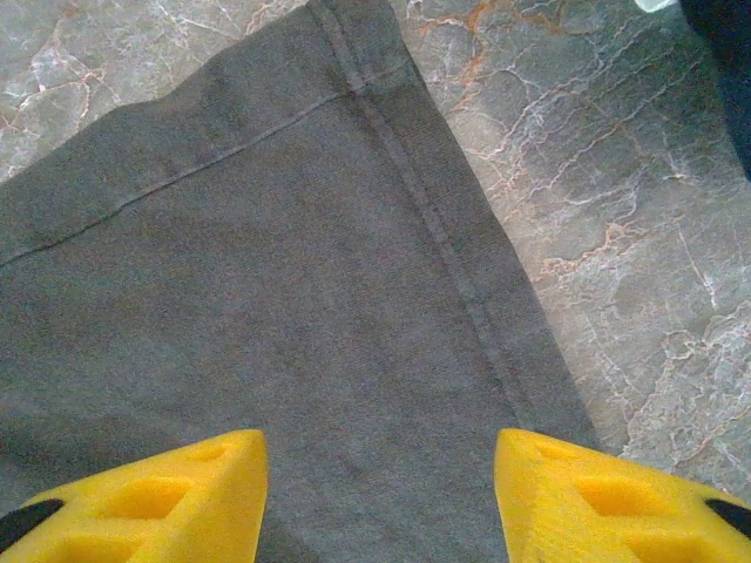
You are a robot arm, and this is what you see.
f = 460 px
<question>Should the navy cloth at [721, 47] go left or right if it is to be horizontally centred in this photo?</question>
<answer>Left.</answer>
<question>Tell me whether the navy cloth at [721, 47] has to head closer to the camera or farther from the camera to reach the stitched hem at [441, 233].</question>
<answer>Farther.</answer>
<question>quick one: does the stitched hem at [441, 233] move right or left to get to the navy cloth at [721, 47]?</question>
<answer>Right.</answer>
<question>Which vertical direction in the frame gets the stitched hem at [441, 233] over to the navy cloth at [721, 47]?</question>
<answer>Up.</answer>
